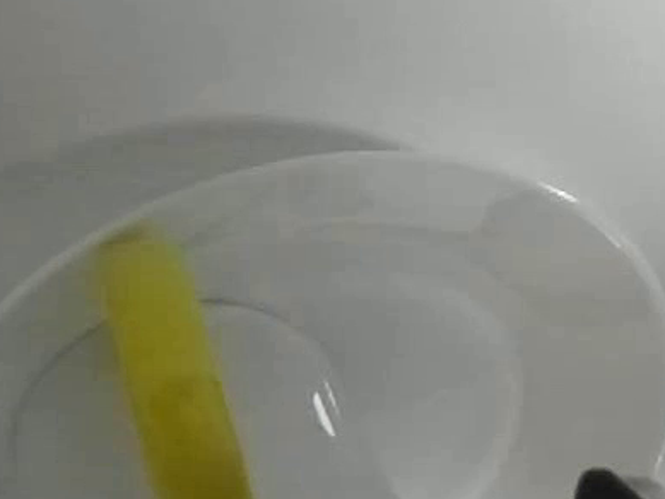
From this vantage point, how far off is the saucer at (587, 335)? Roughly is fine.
31 cm

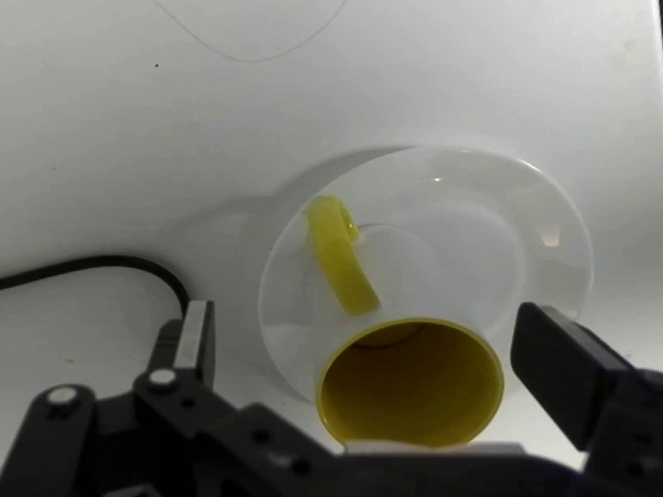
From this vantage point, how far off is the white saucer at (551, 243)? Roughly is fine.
34 cm

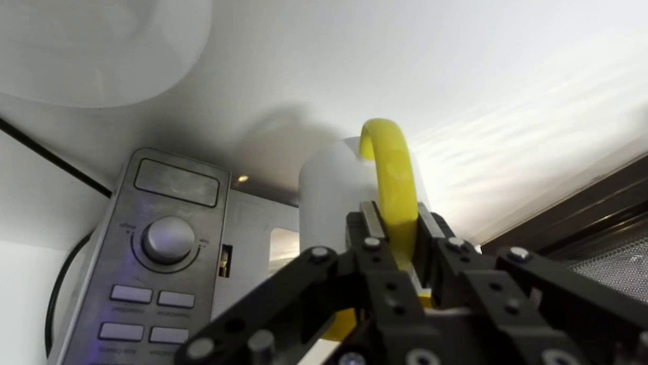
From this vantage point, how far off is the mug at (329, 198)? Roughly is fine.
20 cm

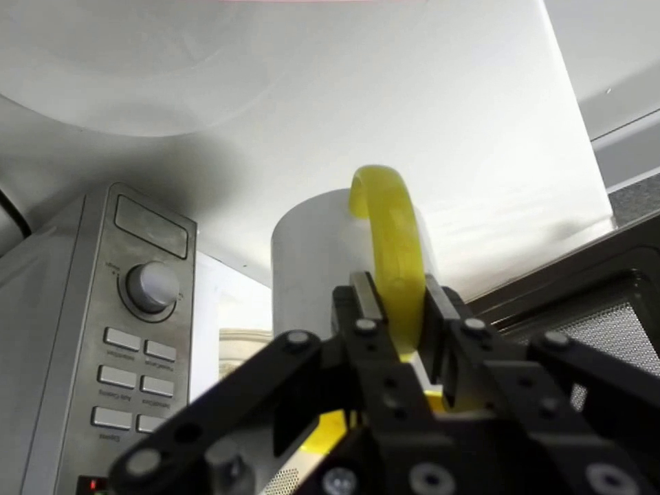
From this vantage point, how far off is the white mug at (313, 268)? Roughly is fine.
20 cm

